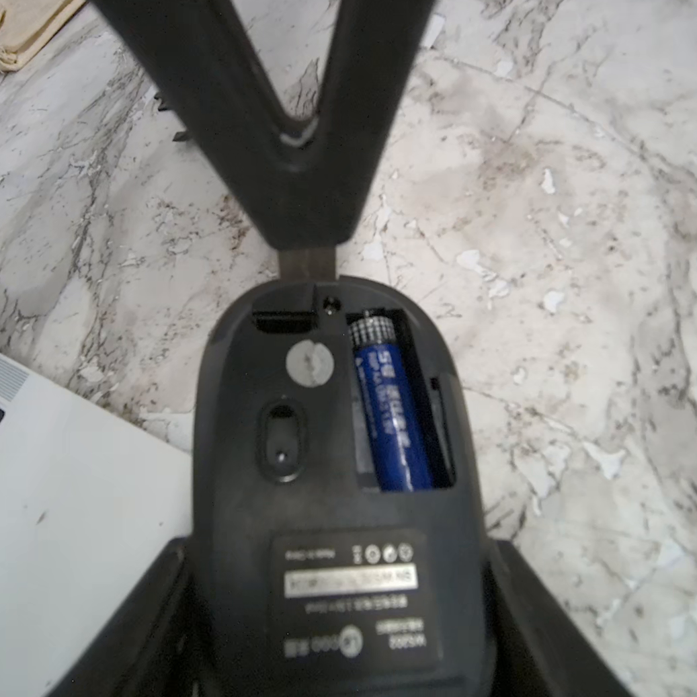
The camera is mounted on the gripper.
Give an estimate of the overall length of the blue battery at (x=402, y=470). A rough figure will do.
33 mm
